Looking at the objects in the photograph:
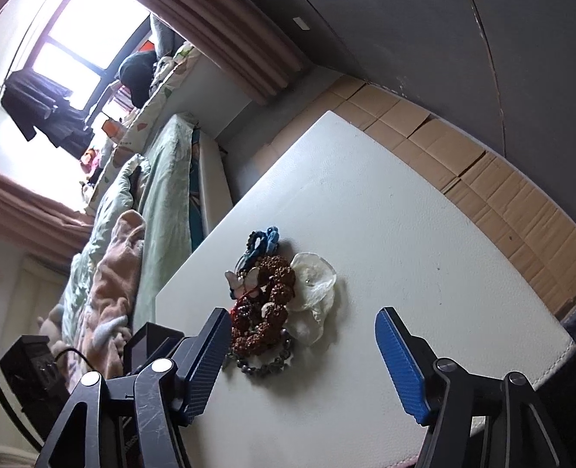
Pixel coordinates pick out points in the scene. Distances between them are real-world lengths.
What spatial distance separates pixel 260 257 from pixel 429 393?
0.219 m

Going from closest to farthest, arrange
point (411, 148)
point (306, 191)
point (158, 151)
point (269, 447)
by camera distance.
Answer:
point (269, 447)
point (306, 191)
point (411, 148)
point (158, 151)

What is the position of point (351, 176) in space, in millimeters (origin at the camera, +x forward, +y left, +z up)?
(250, -61, 57)

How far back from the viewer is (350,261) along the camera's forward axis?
21.3cm

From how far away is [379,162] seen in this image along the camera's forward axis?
0.760 feet

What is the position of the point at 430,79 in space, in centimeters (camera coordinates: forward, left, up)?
(58.9, -40.0, 45.3)

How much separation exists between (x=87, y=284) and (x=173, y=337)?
998 millimetres

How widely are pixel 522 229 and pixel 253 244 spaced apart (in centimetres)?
59.5

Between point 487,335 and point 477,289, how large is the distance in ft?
0.101

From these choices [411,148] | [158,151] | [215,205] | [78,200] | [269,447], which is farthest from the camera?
[78,200]

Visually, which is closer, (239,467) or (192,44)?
(239,467)

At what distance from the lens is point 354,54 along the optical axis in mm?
895

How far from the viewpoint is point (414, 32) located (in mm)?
462

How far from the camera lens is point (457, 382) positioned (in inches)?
2.22

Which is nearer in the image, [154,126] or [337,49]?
[337,49]

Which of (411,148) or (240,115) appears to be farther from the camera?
(240,115)

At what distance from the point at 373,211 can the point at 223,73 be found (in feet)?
5.431

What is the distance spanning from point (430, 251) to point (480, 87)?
53.9cm

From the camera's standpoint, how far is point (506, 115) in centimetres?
39.7

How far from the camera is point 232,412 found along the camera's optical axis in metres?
0.224

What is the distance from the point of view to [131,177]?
94.1cm

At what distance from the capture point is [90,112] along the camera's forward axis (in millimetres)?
1365

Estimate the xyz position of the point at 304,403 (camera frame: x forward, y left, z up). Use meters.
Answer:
(0.182, -0.012, -0.136)
